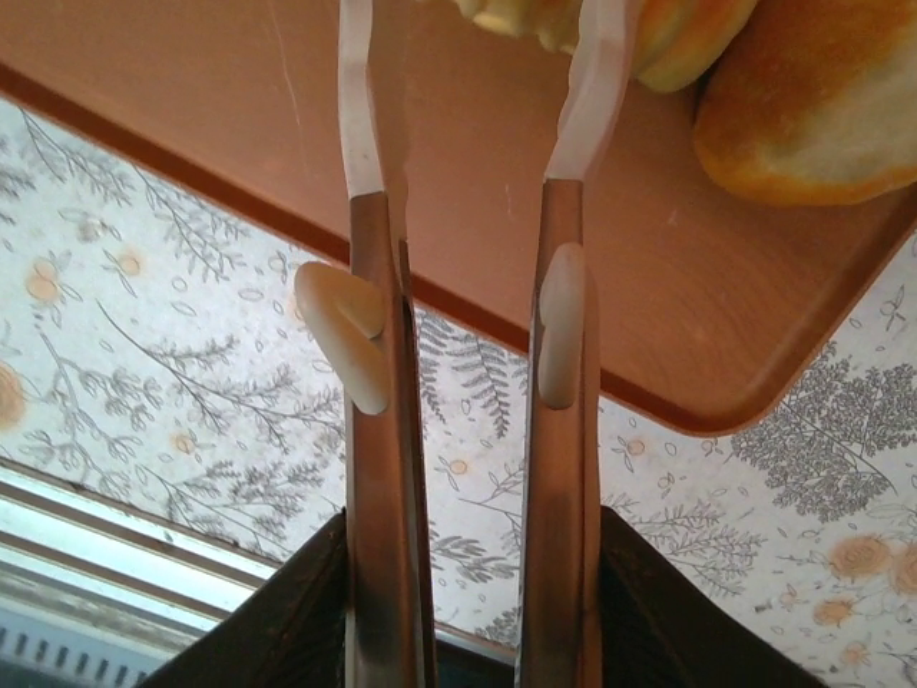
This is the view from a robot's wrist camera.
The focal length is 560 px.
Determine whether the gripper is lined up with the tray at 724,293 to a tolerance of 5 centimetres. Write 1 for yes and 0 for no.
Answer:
0
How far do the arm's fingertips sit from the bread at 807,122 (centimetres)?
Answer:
17.3 centimetres
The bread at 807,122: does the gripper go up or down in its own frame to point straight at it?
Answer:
up
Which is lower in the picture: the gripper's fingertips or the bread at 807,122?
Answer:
the gripper's fingertips
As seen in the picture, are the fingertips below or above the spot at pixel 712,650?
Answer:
above
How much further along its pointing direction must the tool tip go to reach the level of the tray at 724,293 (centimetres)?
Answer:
15.7 centimetres
